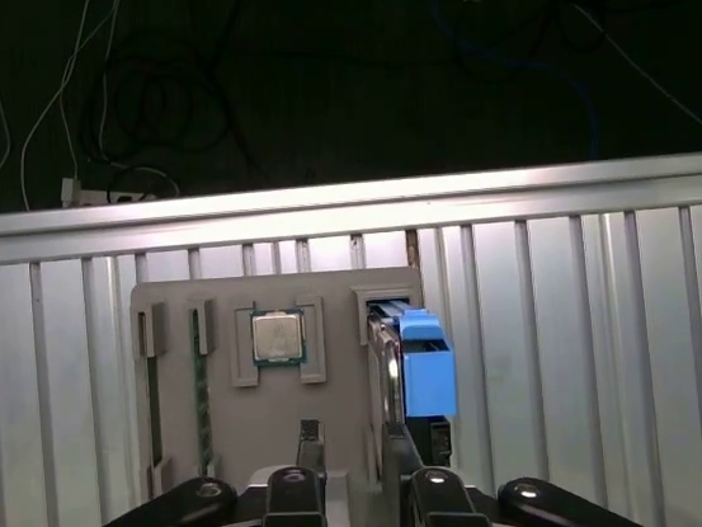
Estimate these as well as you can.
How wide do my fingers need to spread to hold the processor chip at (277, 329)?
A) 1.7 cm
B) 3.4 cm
B) 3.4 cm
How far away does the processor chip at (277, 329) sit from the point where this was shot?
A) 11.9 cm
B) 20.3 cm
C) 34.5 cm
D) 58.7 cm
C) 34.5 cm
